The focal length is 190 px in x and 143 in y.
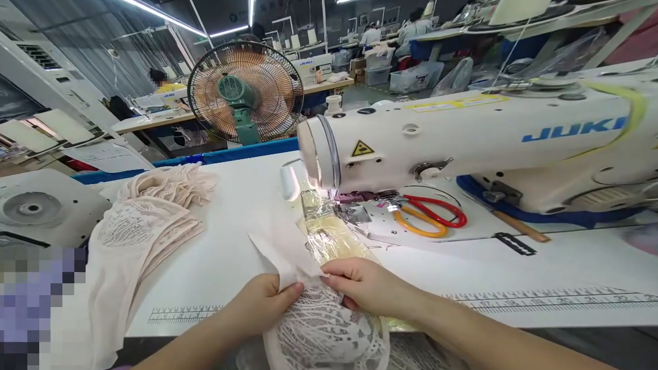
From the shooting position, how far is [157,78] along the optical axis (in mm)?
1609

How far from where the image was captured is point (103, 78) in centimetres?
211.9

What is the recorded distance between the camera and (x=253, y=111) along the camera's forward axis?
718mm

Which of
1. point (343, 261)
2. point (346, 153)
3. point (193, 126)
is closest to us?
point (346, 153)

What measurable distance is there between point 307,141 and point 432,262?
0.939 feet

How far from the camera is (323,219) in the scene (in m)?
0.37

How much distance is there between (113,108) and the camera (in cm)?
211.8

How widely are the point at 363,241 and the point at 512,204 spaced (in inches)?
9.20

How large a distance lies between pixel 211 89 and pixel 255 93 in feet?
0.59

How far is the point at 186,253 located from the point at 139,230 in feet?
0.35

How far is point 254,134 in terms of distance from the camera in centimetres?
69.1

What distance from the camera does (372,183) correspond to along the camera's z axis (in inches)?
10.51

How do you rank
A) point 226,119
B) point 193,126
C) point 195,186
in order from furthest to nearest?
point 193,126 → point 226,119 → point 195,186

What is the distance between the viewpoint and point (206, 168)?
1.736 ft

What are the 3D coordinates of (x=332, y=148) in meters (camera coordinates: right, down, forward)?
(0.002, -0.048, 0.190)

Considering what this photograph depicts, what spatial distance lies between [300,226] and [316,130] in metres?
0.25

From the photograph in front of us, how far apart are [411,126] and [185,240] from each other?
1.434ft

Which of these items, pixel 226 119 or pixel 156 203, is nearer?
pixel 156 203

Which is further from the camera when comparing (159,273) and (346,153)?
(159,273)

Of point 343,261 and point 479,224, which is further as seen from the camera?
point 479,224

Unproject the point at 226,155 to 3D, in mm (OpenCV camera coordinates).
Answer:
(-393, -153, 657)

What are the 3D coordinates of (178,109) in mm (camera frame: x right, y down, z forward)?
(-1171, -804, 1216)

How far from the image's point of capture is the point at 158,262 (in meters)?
0.27
